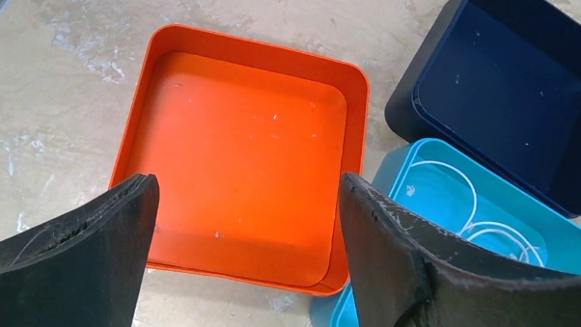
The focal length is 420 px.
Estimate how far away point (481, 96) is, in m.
0.428
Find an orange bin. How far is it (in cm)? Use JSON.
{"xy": [243, 133], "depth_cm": 37.4}
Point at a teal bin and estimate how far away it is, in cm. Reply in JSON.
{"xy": [423, 169], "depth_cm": 39.4}
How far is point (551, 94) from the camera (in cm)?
44.4
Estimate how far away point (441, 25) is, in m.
0.405
